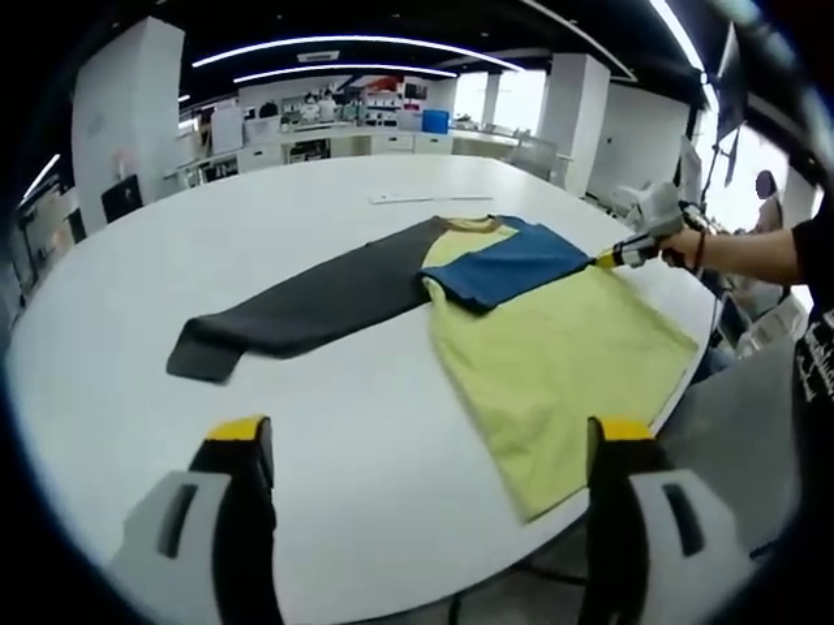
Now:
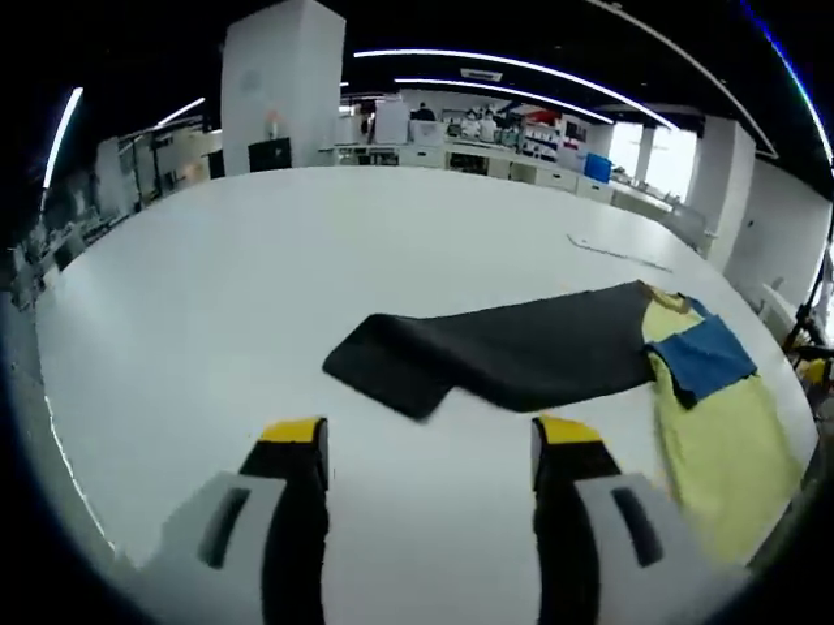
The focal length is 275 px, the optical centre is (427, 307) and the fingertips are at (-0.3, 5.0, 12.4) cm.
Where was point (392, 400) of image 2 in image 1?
[202, 376]
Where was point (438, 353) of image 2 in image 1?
[224, 334]
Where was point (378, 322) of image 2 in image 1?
[190, 325]
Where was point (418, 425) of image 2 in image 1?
[221, 386]
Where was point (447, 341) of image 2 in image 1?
[235, 323]
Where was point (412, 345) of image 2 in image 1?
[208, 334]
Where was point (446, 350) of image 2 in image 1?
[228, 331]
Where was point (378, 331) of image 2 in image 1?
[192, 331]
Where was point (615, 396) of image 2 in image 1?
[383, 324]
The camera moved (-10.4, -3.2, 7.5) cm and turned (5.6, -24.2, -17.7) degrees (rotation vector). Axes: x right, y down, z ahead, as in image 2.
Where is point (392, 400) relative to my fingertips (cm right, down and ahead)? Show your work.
Match in image 1: (202, 376)
Lens distortion: too large to triangulate
Depth by eye ≈ 18.2 cm
Right of the camera ≈ -2.5 cm
Down from the camera ≈ 6.5 cm
From the fingertips = (right, down, depth) - fingertips = (-2.5, 6.5, 18.2) - (-0.3, 5.0, 12.4) = (-2.2, 1.5, 5.8) cm
Would the fingertips close on that exact spot? no
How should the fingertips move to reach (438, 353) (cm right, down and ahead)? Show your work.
Match in image 1: (224, 334)
Lens distortion: too large to triangulate
Depth by eye ≈ 21.1 cm
Right of the camera = (x - centre x) * depth / focal length = (438 - 427) * 21.1 / 275 = 0.8 cm
Down from the camera = (y - centre y) * depth / focal length = (353 - 307) * 21.1 / 275 = 3.5 cm
From the fingertips = (right, down, depth) - fingertips = (0.8, 3.5, 21.1) - (-0.3, 5.0, 12.4) = (1.1, -1.5, 8.7) cm
Would the fingertips close on that exact spot? no
